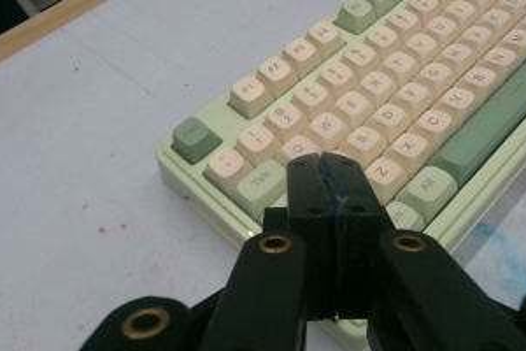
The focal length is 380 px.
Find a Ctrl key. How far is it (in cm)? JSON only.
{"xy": [195, 143], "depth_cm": 18.2}
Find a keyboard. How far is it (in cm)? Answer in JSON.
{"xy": [430, 88], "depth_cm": 19.1}
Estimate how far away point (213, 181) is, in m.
0.178
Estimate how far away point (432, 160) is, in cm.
17.0
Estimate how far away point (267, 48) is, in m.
0.277
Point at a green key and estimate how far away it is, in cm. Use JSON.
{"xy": [465, 151], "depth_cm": 16.6}
